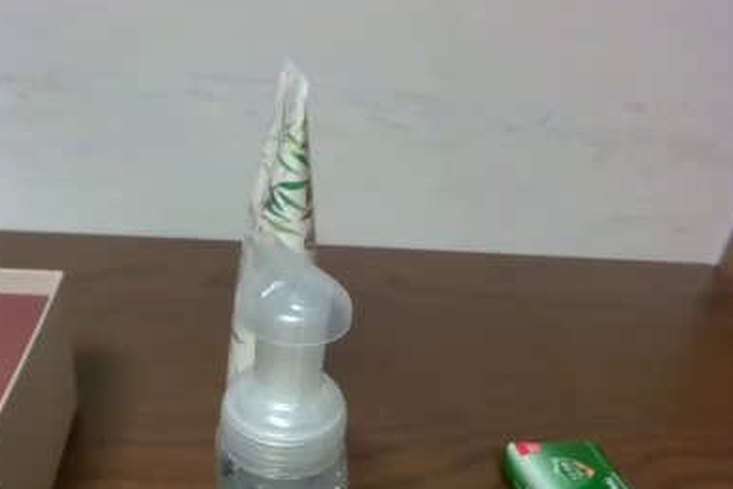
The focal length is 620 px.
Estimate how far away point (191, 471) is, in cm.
34.2
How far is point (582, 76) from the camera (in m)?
0.552
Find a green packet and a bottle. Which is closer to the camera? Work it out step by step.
Green packet: at (562, 478), depth ≈ 32.1 cm
Bottle: at (280, 437), depth ≈ 18.4 cm
Depths: 18.4 < 32.1
Closer to the camera: bottle
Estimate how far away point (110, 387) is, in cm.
40.0
